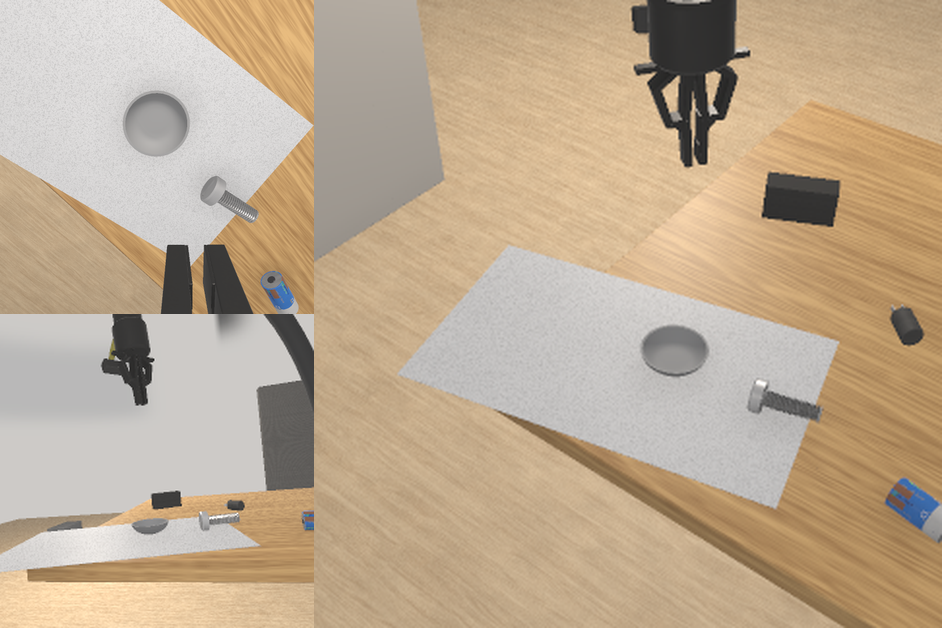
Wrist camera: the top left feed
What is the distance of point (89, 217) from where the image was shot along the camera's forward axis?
1.358 feet

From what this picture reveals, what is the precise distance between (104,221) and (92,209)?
2.4cm

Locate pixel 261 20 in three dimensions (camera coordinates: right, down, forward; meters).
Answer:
(0.119, -0.155, 0.343)

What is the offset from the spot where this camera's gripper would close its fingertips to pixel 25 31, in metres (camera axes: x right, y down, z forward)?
(-0.162, -0.182, 0.223)

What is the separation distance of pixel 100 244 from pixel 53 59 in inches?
38.41

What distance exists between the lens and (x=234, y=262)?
0.445 metres

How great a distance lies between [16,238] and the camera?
118.2 centimetres

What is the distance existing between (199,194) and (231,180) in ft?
0.153

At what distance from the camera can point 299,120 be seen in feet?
1.248

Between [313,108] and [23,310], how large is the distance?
1394 millimetres

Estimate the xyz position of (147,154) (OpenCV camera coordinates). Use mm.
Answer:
(-12, -3, 365)

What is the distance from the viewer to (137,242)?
0.429 meters

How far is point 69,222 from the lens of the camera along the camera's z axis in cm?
117.0

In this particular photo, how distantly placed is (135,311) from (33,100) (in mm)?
1208

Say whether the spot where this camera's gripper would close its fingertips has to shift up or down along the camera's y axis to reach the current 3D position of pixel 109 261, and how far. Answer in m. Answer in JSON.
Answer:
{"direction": "down", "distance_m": 0.387}

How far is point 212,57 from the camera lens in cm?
35.3

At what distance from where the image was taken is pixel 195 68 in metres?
0.357

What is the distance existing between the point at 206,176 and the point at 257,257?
155 millimetres

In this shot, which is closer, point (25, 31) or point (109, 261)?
point (25, 31)

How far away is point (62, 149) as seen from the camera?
382 millimetres

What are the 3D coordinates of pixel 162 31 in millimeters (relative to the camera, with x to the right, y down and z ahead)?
(6, -143, 343)
